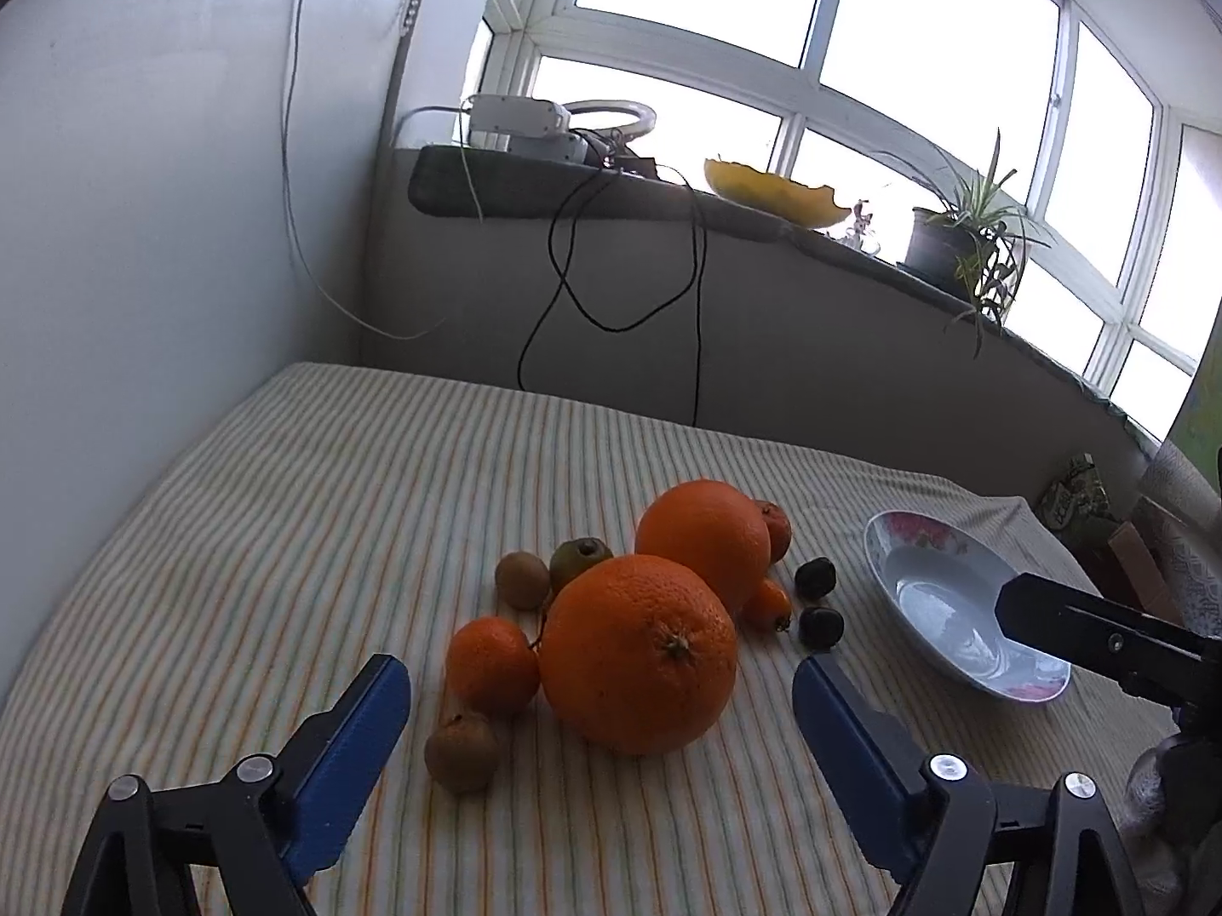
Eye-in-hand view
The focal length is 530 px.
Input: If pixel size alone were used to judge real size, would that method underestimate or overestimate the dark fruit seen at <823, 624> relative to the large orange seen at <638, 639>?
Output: Underestimate.
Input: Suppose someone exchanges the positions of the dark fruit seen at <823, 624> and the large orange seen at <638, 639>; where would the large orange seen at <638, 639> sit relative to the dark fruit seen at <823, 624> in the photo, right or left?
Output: Right.
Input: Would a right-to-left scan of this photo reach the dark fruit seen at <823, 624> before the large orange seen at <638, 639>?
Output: Yes.
